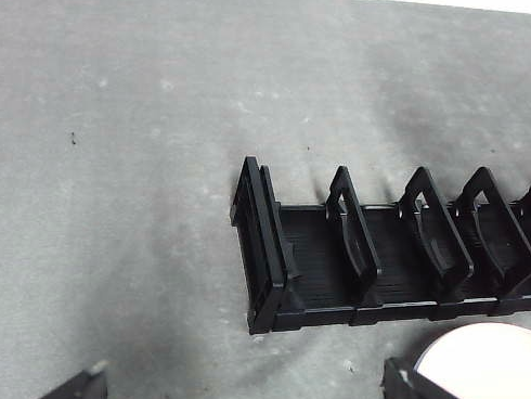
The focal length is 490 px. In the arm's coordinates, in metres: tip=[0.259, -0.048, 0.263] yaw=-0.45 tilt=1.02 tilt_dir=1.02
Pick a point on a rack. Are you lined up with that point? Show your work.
Rack: pixel (390, 264)
Spot straight below the gripper: below the image
Gap right in the image ≈ 0.163 m
Gap up in the image ≈ 0.208 m
Image right, in the arm's axes = (cos(yaw), sin(yaw)) = (cos(-0.45), sin(-0.45)) = (0.900, -0.435)
Image up, in the arm's axes = (-sin(yaw), cos(yaw)) = (0.435, 0.900)
Move = gap right · image right + gap up · image up = 0.163 · (0.900, -0.435) + 0.208 · (0.435, 0.900) = (0.237, 0.116) m
New position = tip + move = (0.259, -0.048) + (0.237, 0.116) = (0.496, 0.068) m
Length of the move = √(0.237² + 0.116²) = 0.264 m
Lined up (within 0.02 m)? 0.264 ≥ 0.02, so no
